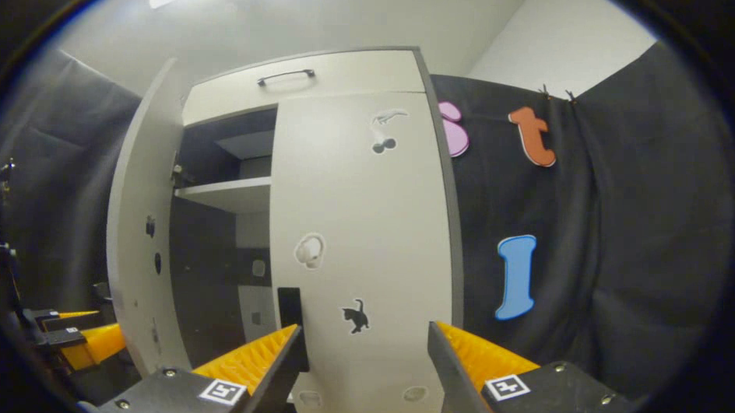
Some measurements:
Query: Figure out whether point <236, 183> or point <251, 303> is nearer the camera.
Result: Point <236, 183> is closer.
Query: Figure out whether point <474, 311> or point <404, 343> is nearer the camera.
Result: Point <404, 343> is closer.
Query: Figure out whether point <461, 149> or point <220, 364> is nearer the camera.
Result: Point <220, 364> is closer.
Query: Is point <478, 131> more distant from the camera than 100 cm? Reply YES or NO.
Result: NO.
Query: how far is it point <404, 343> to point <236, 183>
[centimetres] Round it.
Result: About 41 cm.
